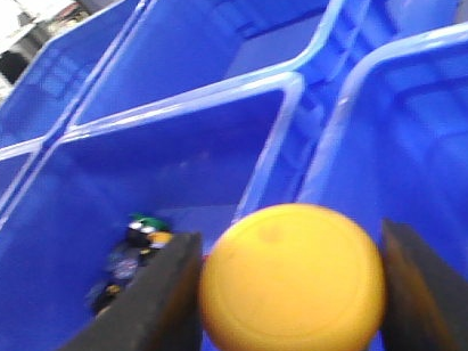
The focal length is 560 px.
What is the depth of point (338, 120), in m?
0.332
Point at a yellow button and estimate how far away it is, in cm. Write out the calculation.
Pixel: (293, 288)
Edge pixels: (199, 303), (386, 303)
Span in the image = 386 - 199 = 187 px
Physical span: about 3.4 cm
Distance = focal length * physical span / span in the image = 560 * 3.4 / 187 = 10.2 cm
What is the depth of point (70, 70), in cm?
121.4
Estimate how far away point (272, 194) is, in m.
0.346
